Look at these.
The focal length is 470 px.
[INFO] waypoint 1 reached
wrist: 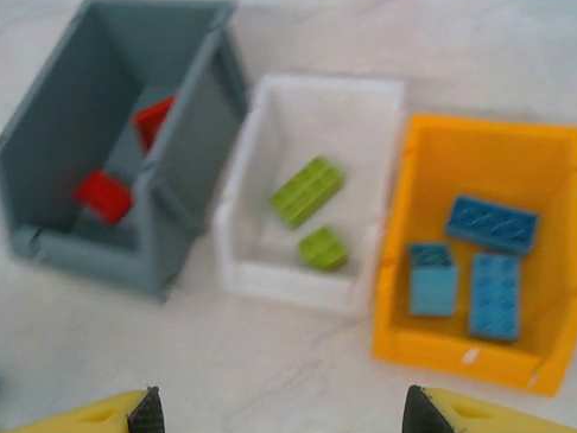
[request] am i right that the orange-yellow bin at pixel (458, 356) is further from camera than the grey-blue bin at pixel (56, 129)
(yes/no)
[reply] No.
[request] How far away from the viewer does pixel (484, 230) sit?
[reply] Roughly 36.5 cm.
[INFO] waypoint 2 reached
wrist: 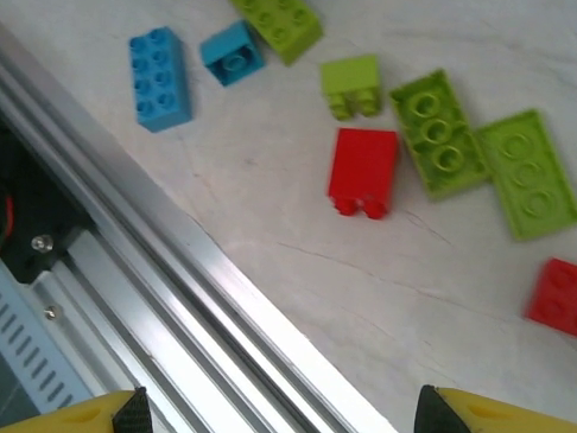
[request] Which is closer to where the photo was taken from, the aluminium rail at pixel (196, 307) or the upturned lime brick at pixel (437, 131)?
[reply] The upturned lime brick.
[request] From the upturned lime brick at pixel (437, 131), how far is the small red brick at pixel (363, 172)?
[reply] Roughly 4.7 cm.
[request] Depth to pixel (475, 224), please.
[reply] Roughly 25.4 cm.
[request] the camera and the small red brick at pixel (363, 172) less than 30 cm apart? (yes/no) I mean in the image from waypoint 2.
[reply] Yes.
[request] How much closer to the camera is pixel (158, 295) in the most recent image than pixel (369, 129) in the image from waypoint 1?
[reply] 11.2 cm.
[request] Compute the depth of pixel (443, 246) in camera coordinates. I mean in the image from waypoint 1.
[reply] Roughly 37.0 cm.
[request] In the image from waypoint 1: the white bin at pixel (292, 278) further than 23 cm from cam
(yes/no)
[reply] Yes.
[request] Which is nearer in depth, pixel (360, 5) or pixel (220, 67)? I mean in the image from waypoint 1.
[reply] Pixel (220, 67).
